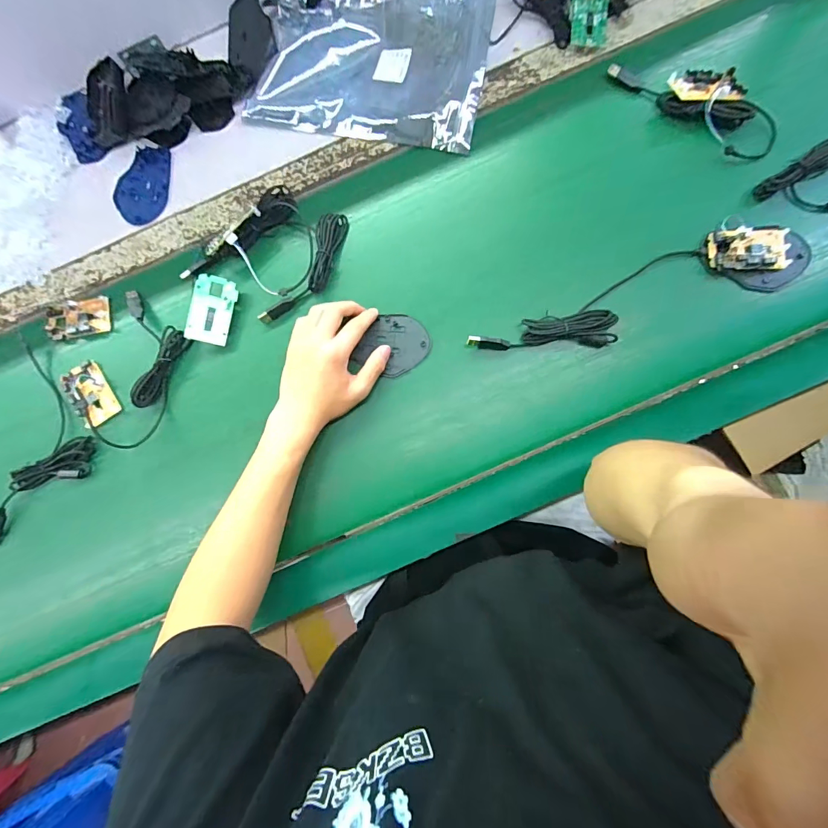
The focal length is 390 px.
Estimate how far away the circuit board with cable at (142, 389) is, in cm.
47.4
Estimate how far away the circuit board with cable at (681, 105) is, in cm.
47.4
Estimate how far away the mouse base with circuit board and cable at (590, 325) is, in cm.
43.7
